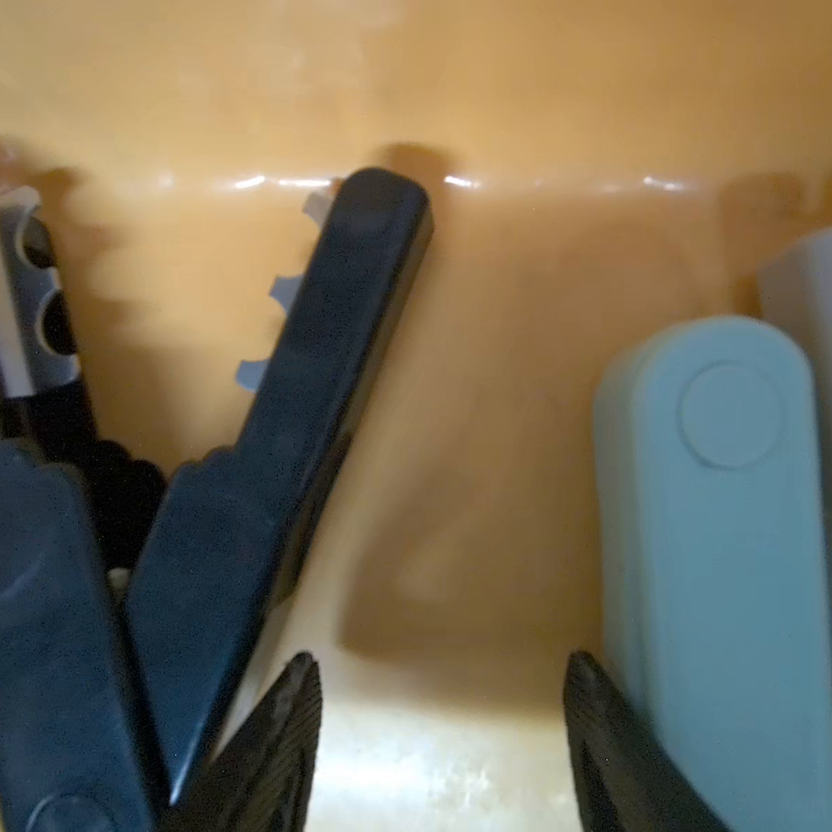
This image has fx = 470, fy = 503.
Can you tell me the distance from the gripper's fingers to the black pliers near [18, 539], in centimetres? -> Roughly 8.4 cm.
